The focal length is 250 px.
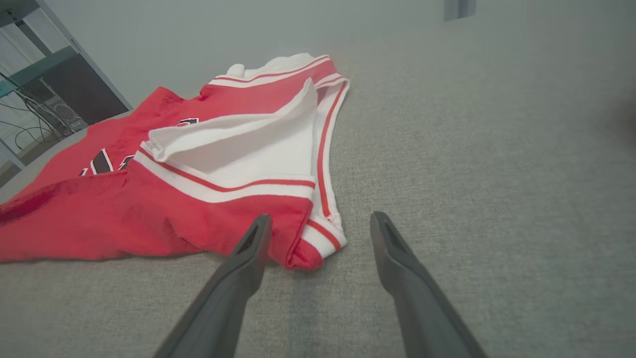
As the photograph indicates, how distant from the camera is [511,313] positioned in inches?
3.50

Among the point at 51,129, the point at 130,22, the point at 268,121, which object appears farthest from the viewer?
the point at 51,129

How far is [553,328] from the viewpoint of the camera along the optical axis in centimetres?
8.2

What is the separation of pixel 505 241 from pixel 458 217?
21mm

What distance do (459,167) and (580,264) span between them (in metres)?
0.063

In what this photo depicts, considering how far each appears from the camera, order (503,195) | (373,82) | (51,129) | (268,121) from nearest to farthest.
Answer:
(503,195)
(268,121)
(373,82)
(51,129)

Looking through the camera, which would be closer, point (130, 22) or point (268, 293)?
point (268, 293)

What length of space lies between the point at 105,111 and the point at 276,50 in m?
0.949

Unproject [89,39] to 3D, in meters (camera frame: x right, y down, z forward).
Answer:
(-0.583, -0.359, 0.598)

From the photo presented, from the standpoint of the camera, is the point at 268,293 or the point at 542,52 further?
the point at 542,52

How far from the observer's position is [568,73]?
0.519ft

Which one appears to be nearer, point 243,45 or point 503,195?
point 503,195

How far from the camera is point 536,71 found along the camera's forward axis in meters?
0.169

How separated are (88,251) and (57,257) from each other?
43 millimetres

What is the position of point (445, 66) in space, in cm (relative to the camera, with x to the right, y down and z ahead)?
(11.0, -9.4, 20.4)

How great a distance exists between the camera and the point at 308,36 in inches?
22.25

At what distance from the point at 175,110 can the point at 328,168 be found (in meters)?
0.218

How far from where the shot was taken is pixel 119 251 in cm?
15.8

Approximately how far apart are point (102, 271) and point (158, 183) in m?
0.073

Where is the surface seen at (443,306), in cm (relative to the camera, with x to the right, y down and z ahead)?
(3.4, 3.5, 6.5)

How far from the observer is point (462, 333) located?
0.192 ft

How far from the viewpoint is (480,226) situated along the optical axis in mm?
110

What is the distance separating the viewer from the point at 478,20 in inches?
10.06
